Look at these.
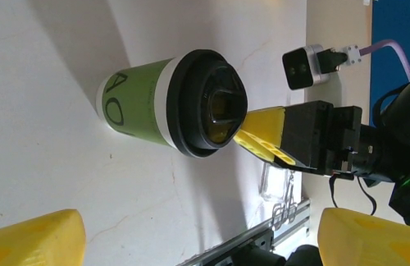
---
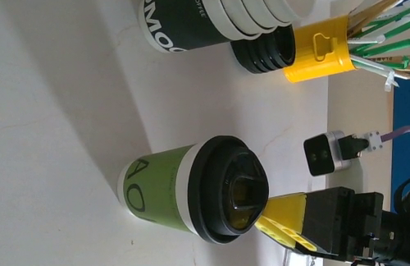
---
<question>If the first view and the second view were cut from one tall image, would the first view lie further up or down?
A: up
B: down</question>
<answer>B</answer>
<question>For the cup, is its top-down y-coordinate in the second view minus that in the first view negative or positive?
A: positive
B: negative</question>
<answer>A</answer>
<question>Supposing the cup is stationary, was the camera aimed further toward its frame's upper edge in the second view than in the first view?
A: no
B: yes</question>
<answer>B</answer>
